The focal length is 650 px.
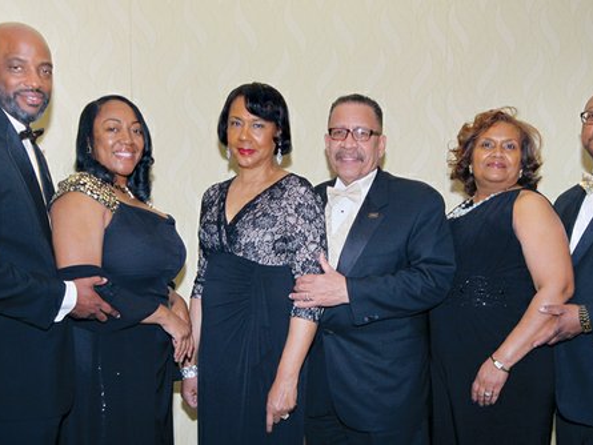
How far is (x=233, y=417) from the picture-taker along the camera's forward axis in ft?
7.38

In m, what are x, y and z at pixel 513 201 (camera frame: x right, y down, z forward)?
(0.82, -0.08, 2.42)

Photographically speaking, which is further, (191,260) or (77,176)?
(191,260)

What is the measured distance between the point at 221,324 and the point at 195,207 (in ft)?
4.34

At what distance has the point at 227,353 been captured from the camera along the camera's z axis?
2270 mm

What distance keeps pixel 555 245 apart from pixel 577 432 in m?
0.73

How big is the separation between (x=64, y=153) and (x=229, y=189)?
53.6 inches

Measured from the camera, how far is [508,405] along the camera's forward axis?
7.77 ft

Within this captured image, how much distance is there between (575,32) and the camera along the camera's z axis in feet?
11.9

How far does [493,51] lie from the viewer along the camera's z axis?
3.61 metres

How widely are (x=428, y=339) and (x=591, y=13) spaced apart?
2.28m

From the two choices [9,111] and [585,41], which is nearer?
[9,111]

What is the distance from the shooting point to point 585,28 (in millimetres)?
3636

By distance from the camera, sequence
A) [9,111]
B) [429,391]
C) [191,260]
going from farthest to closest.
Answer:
[191,260], [429,391], [9,111]

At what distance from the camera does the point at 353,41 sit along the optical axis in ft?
11.5

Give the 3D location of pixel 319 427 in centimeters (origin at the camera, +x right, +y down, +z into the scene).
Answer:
(9, 77, 244)

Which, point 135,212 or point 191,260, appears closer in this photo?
point 135,212

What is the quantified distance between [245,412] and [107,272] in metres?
0.67

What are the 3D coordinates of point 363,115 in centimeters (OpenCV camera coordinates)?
(26, -41, 248)

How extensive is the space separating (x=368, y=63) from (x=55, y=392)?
2355 millimetres

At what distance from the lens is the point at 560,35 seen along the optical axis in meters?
3.63

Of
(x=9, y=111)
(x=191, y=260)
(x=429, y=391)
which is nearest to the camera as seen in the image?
(x=9, y=111)

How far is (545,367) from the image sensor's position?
2.41m
